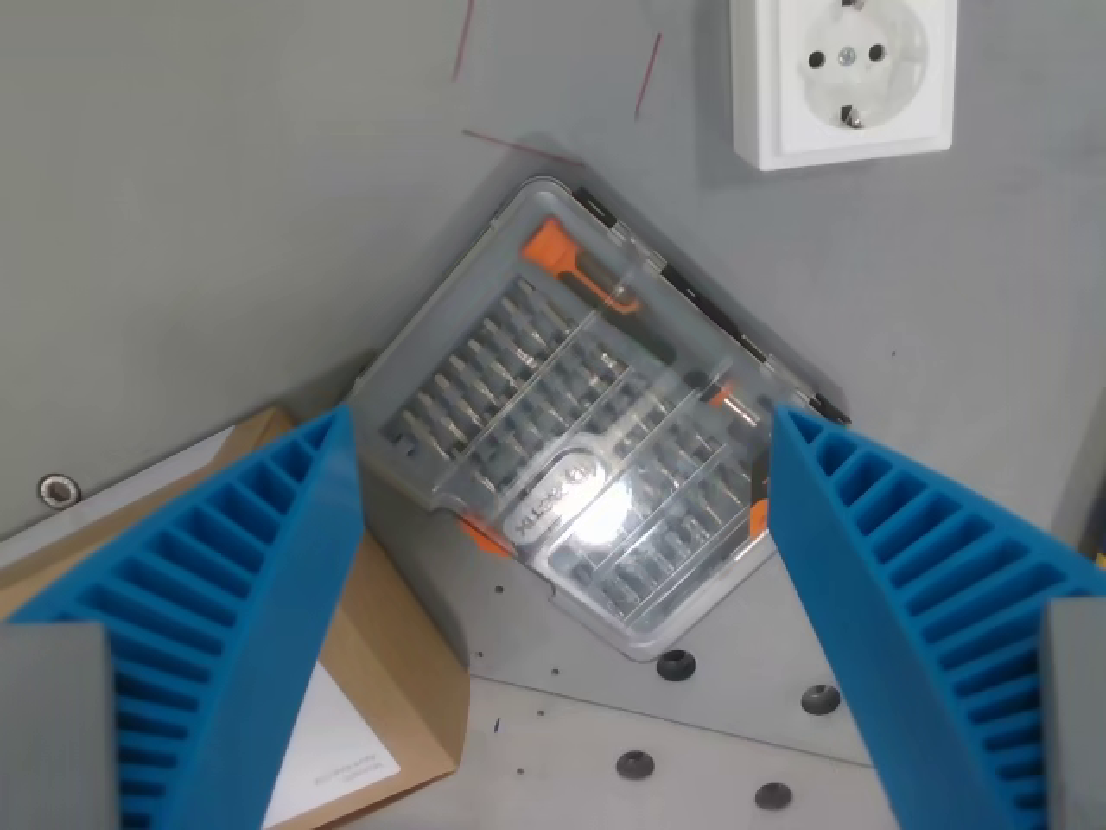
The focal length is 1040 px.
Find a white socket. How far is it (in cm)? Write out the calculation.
Pixel: (839, 78)
Opposite edges: (733, 85), (953, 85)
Size in pixels = 953 - 733 = 220 px
Physical size ~ 6.9 cm
Depth = focal length * physical size / size in pixels = 1040 * 6.9 / 220 = 32.6 cm
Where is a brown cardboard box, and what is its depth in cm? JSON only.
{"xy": [389, 661], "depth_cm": 40.6}
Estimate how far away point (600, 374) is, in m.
0.398
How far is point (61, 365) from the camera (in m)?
0.414
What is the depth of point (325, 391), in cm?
42.0
